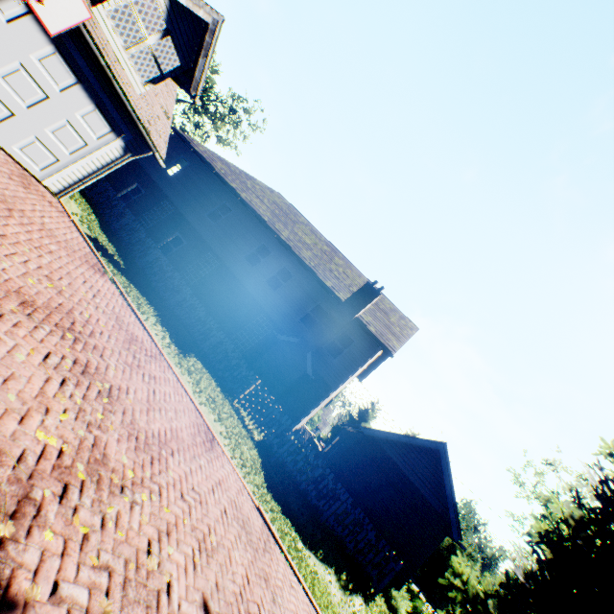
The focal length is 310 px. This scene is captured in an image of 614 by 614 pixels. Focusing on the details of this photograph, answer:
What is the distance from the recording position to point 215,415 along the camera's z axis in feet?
29.4

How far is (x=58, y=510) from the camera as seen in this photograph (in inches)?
105

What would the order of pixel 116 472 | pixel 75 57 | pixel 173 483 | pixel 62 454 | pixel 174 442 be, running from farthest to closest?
pixel 75 57, pixel 174 442, pixel 173 483, pixel 116 472, pixel 62 454

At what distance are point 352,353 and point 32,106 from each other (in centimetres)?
1447

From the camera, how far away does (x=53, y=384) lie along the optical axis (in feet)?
12.1

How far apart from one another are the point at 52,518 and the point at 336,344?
14.3 metres

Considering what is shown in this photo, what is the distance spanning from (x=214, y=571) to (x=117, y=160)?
38.0ft

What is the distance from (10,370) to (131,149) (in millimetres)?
9616

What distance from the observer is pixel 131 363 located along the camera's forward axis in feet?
20.3

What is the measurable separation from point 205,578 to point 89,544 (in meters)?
1.89

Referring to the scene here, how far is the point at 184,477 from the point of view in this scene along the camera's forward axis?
505 centimetres

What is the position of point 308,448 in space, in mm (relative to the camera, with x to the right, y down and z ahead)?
(54, 5358, 11625)

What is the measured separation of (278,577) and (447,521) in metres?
10.6

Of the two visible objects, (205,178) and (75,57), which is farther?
(205,178)

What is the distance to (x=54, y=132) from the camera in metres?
8.60

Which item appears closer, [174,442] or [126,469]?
[126,469]

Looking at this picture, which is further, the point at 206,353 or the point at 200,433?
the point at 206,353

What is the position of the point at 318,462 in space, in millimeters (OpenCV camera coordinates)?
(447, 5812, 11445)

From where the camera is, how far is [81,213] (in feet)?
36.0

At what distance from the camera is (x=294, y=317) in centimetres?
1661

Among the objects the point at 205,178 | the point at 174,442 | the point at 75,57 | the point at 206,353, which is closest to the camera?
the point at 174,442

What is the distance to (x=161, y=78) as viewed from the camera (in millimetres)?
9508

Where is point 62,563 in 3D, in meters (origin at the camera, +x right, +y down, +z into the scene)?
(-1.92, 2.02, 2.42)
